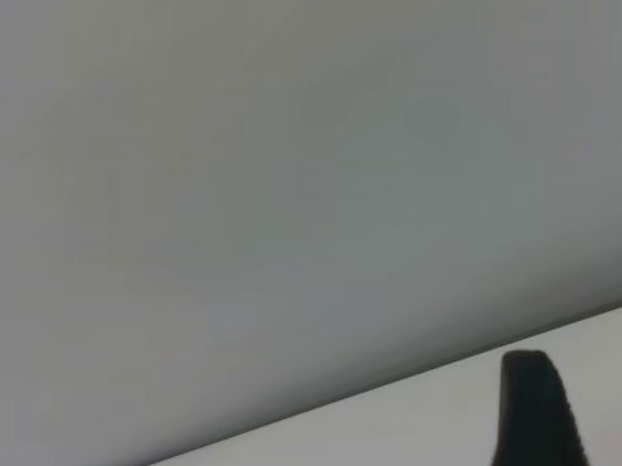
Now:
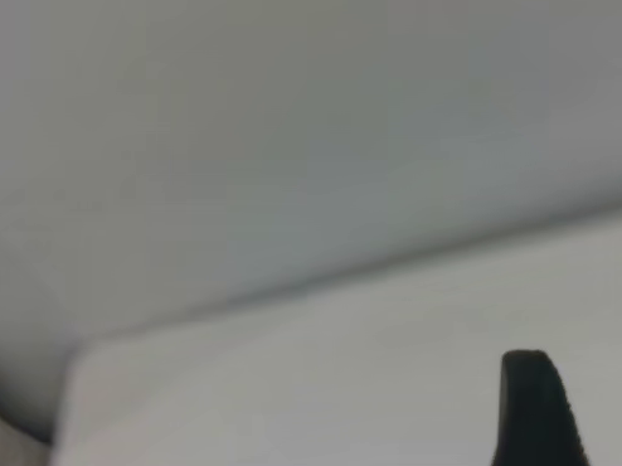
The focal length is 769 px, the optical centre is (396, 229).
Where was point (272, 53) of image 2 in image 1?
out of view
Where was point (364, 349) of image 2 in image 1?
out of view
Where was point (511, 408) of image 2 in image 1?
on the gripper
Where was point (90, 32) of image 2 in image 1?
out of view
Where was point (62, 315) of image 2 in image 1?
out of view
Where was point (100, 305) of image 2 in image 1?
out of view
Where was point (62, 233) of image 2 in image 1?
out of view
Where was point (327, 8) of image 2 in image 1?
out of view
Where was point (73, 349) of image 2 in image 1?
out of view
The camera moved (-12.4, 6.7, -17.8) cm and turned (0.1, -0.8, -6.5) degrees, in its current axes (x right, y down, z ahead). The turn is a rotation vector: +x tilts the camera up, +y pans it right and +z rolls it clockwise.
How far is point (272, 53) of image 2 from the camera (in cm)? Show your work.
Match in image 1: out of view, so can't triangulate
Depth ≈ 51.2 cm
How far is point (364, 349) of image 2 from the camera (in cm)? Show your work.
Match in image 1: out of view, so can't triangulate
Depth ≈ 61.0 cm
